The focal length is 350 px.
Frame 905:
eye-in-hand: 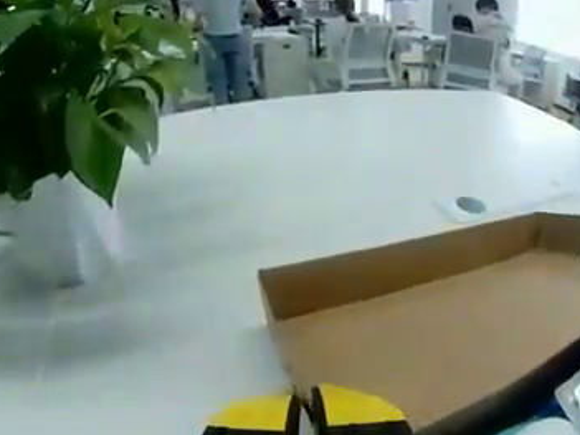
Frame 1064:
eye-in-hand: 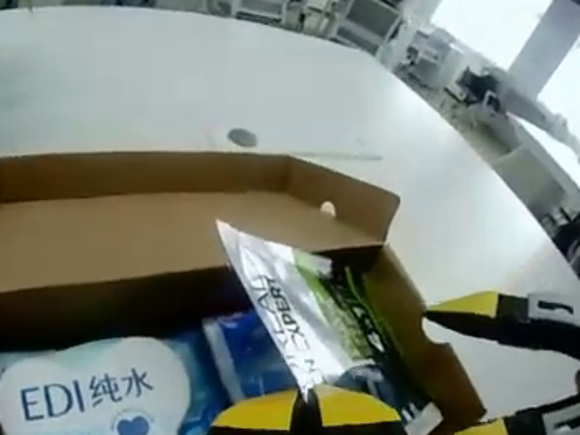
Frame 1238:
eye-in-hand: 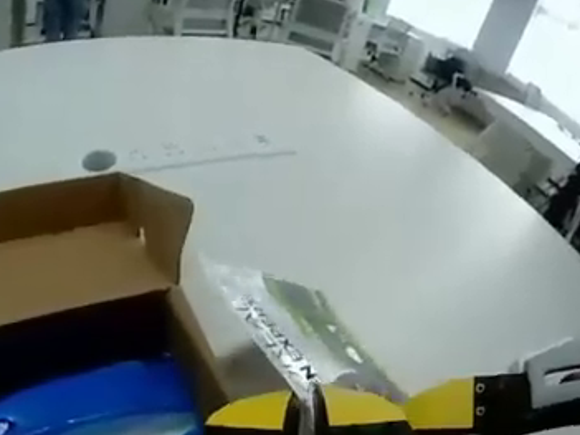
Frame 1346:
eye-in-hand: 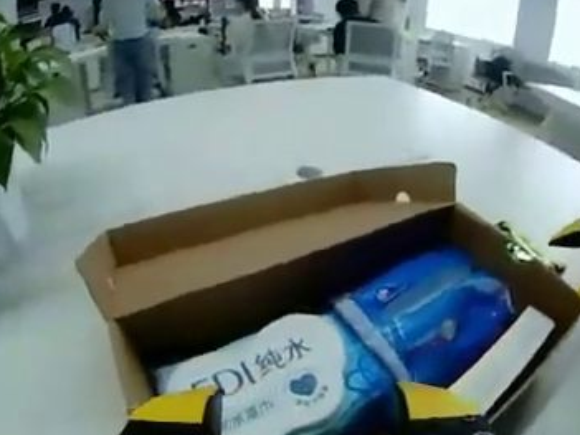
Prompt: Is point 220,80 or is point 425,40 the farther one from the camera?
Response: Point 425,40.

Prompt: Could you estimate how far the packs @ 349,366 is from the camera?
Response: Roughly 192 millimetres.

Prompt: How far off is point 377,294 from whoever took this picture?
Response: Roughly 244 millimetres.

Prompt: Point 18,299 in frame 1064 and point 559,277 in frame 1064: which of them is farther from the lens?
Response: Point 559,277 in frame 1064.

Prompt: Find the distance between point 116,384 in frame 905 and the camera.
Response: Roughly 224 millimetres.

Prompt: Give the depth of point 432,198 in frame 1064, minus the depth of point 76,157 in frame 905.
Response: 355 millimetres.

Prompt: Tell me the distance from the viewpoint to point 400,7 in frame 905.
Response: Roughly 3284 millimetres.

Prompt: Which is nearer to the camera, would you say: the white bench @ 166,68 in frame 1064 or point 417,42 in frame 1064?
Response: The white bench @ 166,68 in frame 1064.

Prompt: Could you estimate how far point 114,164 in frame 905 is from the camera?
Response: Roughly 204 millimetres.

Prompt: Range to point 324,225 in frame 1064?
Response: Roughly 287 millimetres.

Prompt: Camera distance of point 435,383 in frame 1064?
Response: Roughly 214 millimetres.

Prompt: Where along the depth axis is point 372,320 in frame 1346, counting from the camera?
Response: Roughly 225 millimetres.

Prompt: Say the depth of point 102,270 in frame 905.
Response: Roughly 336 millimetres.

